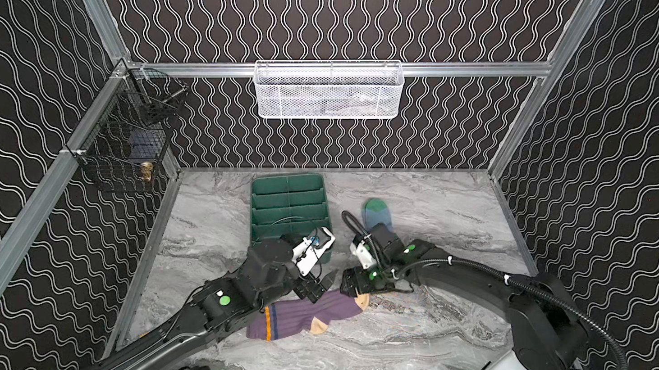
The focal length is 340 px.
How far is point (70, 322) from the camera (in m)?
0.757
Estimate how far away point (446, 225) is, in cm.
108.6
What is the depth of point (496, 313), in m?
0.508
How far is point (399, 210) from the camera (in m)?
1.119
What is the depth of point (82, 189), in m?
0.788
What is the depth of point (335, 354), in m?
0.838
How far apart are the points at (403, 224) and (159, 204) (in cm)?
84.1
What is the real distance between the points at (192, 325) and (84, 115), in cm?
61.6
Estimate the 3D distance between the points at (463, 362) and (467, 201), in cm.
53.9
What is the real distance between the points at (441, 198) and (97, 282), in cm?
104.9
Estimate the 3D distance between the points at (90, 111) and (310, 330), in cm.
75.7
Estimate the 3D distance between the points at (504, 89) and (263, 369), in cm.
104.1
